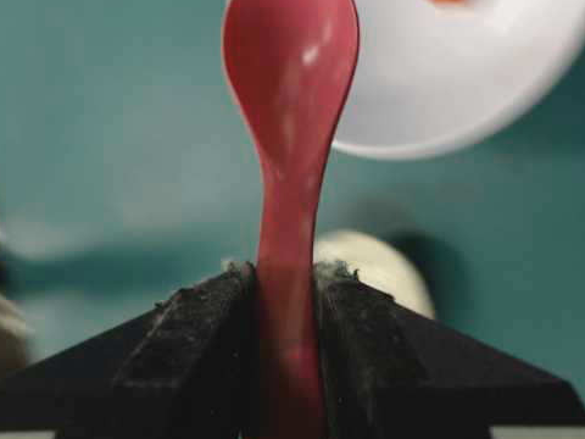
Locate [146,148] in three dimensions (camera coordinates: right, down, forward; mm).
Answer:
(-84, -41, 459)

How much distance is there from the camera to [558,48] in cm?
29.0

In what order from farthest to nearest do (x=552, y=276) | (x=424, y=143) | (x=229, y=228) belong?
(x=229, y=228), (x=552, y=276), (x=424, y=143)

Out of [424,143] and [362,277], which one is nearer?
[424,143]

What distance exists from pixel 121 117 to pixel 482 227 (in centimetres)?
22.5

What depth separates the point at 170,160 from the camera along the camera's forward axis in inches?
17.71

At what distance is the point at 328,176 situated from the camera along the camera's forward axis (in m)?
0.399

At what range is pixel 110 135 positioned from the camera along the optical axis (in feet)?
1.550

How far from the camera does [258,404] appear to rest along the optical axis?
15.3 cm

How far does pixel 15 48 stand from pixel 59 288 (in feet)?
0.517

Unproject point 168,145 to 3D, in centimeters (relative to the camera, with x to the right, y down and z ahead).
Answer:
(-7.0, -4.2, 45.0)

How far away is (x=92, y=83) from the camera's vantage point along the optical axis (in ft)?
1.575

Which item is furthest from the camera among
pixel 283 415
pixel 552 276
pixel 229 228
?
pixel 229 228

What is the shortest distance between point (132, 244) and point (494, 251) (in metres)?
0.213

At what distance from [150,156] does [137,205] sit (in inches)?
1.17

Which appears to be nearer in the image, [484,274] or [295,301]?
[295,301]

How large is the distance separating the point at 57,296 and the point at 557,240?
304mm

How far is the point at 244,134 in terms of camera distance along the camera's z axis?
424 mm

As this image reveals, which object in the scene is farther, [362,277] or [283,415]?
[362,277]

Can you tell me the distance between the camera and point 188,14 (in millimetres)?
444

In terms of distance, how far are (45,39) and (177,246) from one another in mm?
164

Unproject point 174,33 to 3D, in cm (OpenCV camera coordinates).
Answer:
(-6.6, -10.4, 44.9)

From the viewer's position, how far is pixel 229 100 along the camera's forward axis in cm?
42.9
